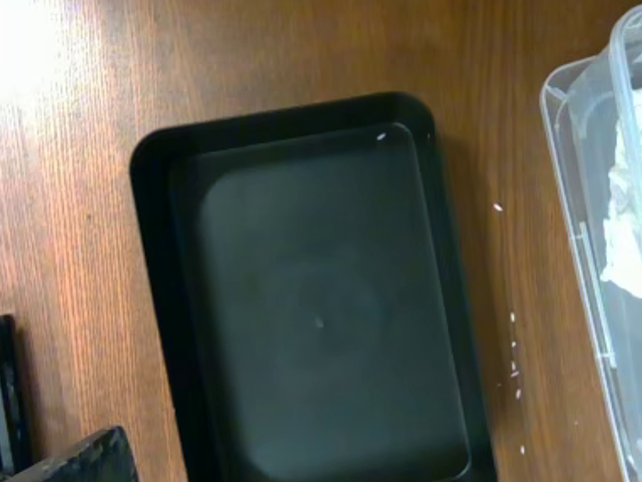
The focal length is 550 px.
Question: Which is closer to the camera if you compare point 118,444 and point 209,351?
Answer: Point 118,444 is nearer.

